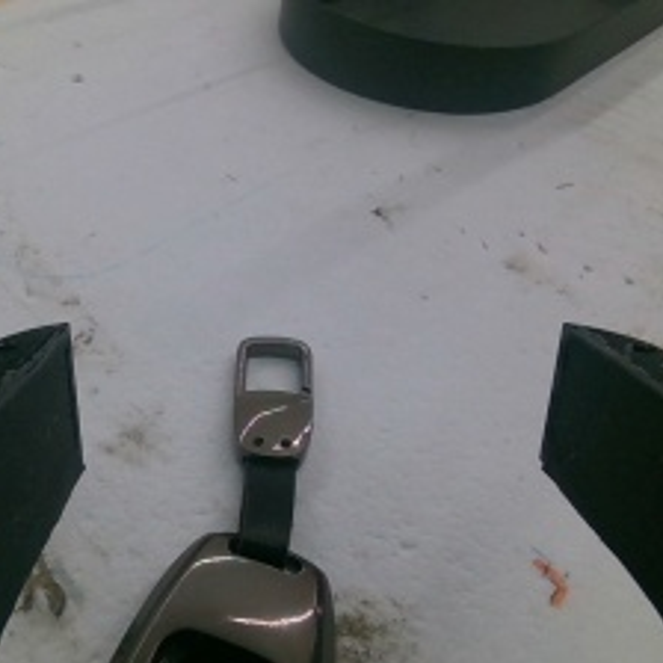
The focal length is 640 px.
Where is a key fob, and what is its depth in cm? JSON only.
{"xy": [226, 646], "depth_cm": 11.9}
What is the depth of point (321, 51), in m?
0.30
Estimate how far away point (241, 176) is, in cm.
24.9
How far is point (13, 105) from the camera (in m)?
0.28
